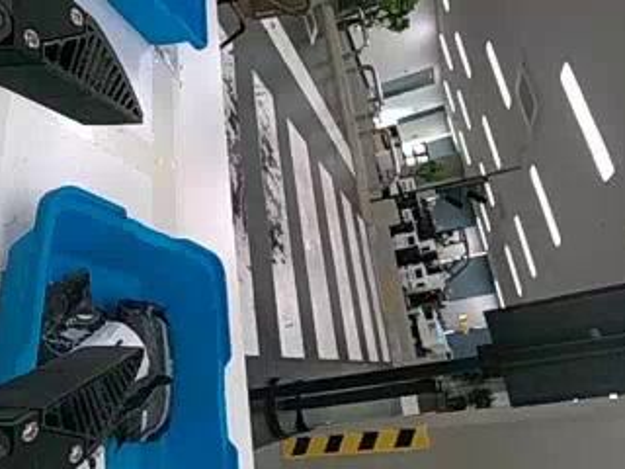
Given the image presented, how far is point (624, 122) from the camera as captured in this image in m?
3.56

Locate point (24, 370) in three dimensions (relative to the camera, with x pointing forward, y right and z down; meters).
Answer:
(0.255, -0.180, 0.085)

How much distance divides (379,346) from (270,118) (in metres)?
3.67

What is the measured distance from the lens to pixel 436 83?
7.46 meters

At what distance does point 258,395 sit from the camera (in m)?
1.69

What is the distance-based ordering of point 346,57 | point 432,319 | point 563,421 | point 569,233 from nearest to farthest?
point 563,421
point 569,233
point 346,57
point 432,319

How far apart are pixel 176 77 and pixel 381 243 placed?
713.0 cm

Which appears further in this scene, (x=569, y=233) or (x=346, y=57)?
(x=346, y=57)

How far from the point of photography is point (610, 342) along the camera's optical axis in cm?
137.1

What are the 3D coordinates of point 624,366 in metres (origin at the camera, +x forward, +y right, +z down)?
(1.416, 1.011, 0.429)

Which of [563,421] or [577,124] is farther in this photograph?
[577,124]

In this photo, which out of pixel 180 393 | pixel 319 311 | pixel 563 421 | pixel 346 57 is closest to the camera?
pixel 180 393

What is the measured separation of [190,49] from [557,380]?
4.976 feet

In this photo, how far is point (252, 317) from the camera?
238.5 centimetres

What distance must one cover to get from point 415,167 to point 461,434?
6.13 metres

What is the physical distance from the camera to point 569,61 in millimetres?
4308

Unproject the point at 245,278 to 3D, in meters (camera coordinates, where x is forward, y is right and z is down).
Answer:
(2.406, -0.386, 0.250)

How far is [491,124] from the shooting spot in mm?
7134

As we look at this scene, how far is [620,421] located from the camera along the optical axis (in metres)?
1.92

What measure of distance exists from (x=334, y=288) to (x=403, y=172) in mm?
4094

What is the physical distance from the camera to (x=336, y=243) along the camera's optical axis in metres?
4.79

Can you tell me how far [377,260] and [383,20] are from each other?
4246mm

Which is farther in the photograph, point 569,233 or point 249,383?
point 569,233
